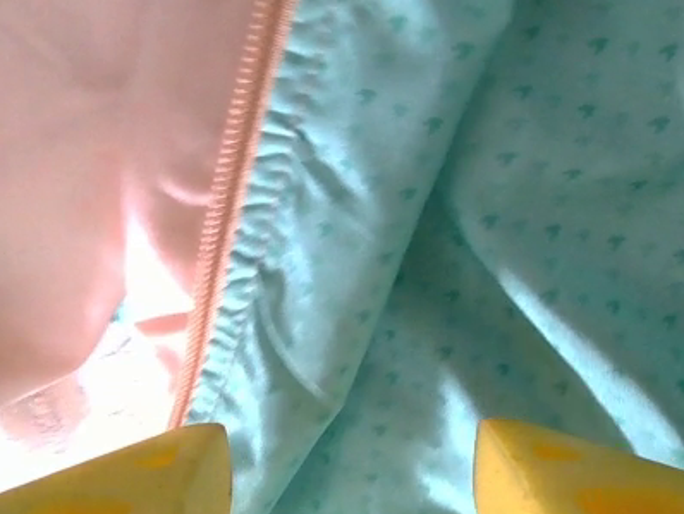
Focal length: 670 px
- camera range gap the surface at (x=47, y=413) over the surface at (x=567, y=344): 0.070 m
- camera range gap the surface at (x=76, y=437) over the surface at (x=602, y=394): 0.066 m
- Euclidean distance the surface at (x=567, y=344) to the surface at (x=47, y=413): 0.131 m
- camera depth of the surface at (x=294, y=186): 0.094 m
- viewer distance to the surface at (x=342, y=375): 0.107 m
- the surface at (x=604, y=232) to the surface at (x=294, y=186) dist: 0.047 m
